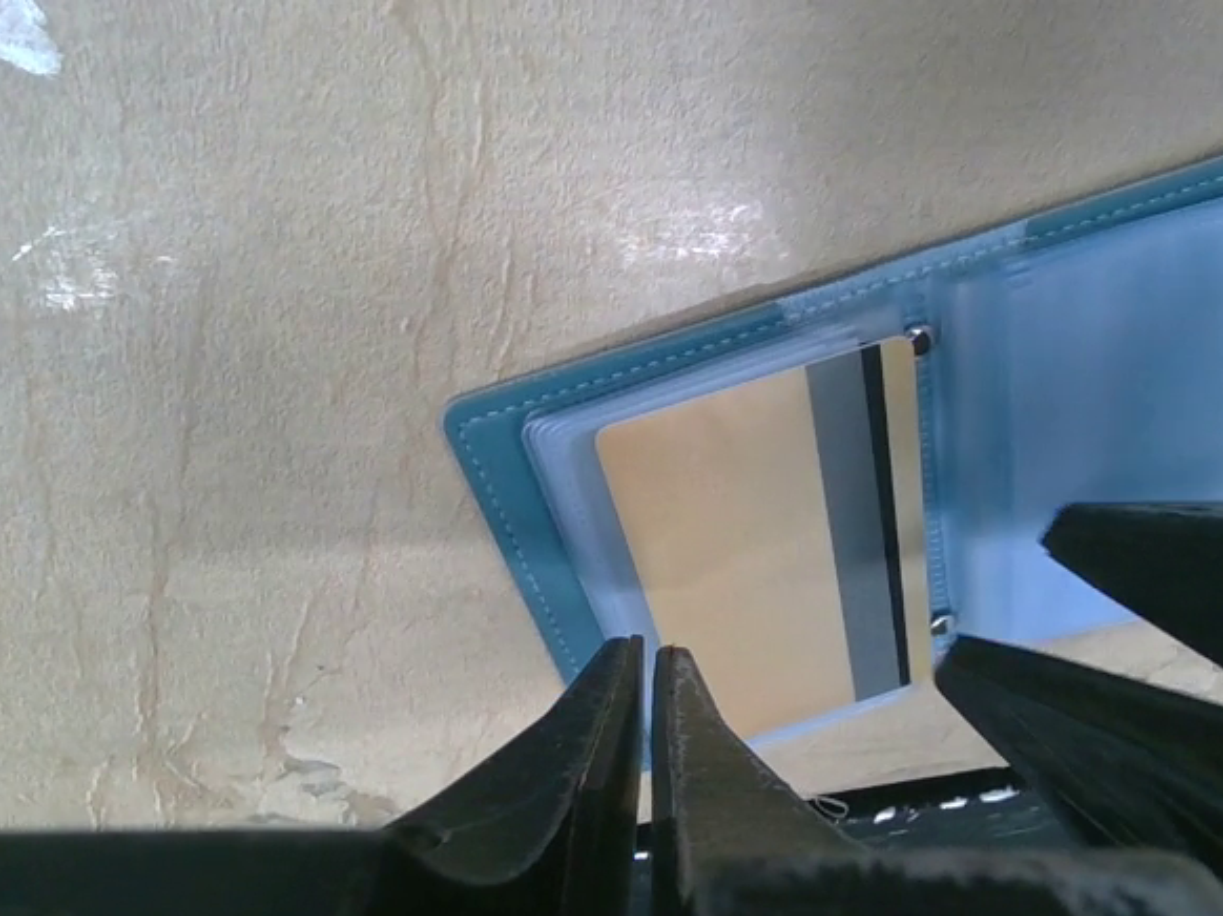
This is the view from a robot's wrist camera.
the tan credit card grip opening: 5.5 cm
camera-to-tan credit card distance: 16.2 cm
